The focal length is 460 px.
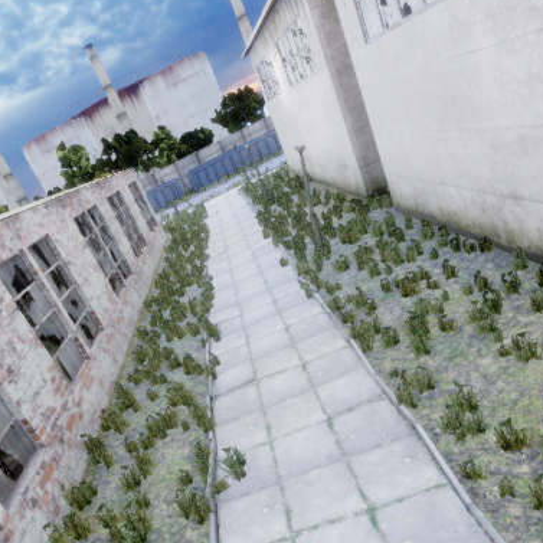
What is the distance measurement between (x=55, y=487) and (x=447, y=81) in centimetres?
1088

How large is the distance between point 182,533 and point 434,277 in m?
7.59

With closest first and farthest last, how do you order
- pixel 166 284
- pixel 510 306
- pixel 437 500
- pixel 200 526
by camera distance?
pixel 437 500
pixel 200 526
pixel 510 306
pixel 166 284

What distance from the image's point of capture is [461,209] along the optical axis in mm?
11888

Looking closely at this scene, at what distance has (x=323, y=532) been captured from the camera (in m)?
5.40

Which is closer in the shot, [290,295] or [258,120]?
[290,295]

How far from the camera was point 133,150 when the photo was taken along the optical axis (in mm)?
60611

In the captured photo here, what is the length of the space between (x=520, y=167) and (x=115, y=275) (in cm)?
1299

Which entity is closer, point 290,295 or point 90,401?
point 90,401

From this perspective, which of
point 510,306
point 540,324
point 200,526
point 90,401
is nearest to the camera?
point 200,526

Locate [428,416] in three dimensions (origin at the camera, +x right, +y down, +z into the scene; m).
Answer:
(2.19, 2.11, 6.72)

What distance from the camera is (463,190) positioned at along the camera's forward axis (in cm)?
1148

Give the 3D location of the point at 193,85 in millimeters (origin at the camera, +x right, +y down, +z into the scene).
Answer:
(-13970, -31066, 82928)

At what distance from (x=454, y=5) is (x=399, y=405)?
23.1ft

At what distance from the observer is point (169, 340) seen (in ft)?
43.4

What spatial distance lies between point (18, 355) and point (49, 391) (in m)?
1.03

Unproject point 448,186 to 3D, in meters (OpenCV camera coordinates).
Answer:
(4.08, -1.89, 12.09)

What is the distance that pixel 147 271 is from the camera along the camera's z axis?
71.5ft

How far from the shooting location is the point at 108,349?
12.6 m

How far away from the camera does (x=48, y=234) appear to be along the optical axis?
39.9ft

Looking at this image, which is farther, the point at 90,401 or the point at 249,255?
the point at 249,255

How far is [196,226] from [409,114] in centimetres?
1998

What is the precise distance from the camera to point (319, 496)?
234 inches
